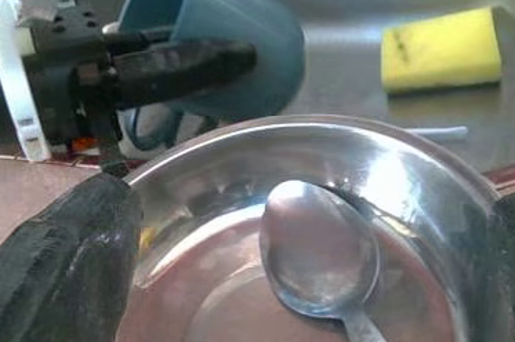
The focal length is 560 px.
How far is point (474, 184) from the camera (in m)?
0.163
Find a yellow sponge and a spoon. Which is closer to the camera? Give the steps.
Yellow sponge: at (450, 50), depth ~ 45.0 cm
Spoon: at (318, 247), depth ~ 19.0 cm
Compare the depths: 19.0 < 45.0
Answer: spoon
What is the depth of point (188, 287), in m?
0.198
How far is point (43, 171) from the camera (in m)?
0.265
